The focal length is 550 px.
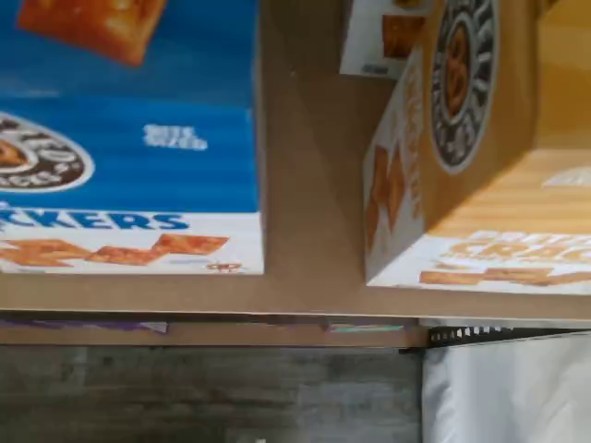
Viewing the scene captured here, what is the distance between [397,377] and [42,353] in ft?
2.061

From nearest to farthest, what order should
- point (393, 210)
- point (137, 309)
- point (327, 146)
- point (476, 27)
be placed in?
point (476, 27) → point (393, 210) → point (137, 309) → point (327, 146)

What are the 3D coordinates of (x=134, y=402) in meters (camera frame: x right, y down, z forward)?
(-0.294, 0.297, 0.974)

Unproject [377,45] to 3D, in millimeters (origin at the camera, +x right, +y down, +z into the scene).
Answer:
(40, -101, 302)

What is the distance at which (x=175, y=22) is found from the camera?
10.7 cm

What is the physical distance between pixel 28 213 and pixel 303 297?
159 millimetres

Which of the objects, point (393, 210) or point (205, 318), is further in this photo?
point (205, 318)

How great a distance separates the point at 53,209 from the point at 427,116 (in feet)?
0.412

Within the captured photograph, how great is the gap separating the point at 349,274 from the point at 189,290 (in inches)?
3.52

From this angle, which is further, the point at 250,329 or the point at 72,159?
the point at 250,329

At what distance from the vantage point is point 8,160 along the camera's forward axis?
14.4 centimetres

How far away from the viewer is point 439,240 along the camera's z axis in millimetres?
189

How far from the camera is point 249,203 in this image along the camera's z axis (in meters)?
0.173

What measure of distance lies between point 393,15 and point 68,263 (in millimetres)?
198

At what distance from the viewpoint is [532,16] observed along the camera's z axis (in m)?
0.110

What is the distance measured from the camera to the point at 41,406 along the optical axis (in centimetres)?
96.7

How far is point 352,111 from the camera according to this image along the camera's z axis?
1.100 feet

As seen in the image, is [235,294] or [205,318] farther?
[205,318]

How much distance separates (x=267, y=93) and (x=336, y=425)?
771 mm

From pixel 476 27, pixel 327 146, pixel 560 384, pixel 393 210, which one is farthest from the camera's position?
pixel 560 384

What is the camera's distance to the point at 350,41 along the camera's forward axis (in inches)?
11.94

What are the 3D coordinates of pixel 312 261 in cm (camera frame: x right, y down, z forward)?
(0.5, 1.7, 31.4)

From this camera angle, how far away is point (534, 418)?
90.8cm
